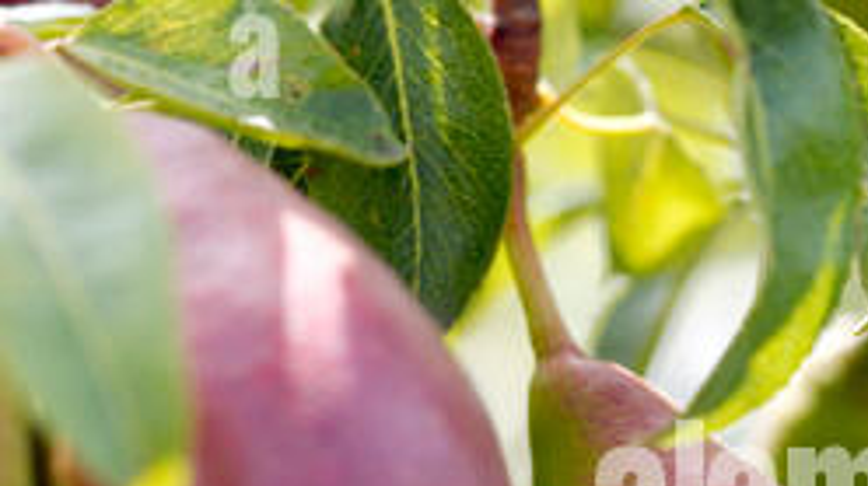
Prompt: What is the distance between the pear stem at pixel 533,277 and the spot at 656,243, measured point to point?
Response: Roughly 0.133 m in a straight line.

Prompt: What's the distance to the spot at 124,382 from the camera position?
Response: Depth: 0.358 m.

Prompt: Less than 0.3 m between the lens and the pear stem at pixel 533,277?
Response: No.

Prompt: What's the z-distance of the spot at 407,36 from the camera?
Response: The depth is 0.472 m.

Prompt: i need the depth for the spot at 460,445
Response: Estimated at 0.386 m.

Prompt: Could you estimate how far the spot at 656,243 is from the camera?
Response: It's about 0.635 m away.

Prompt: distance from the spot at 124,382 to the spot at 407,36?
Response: 0.127 m or so.

